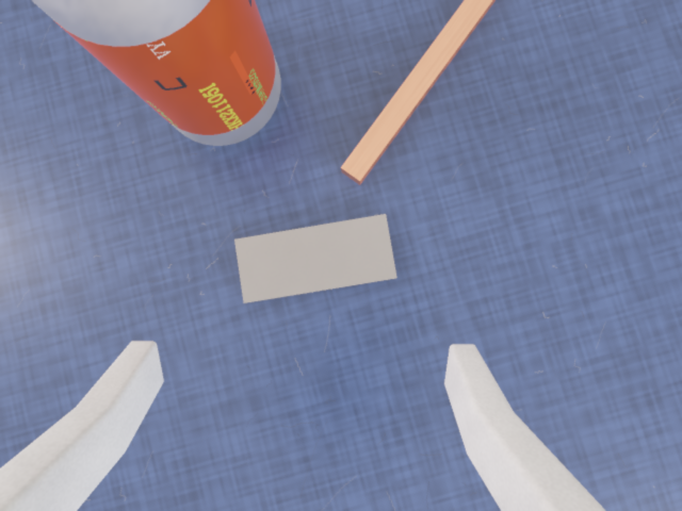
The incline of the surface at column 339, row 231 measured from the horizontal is 0°.
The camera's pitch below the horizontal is 85°.
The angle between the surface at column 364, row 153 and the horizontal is 0°.
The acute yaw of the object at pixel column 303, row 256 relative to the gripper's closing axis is 10°.
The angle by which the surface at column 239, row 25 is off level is 90°.
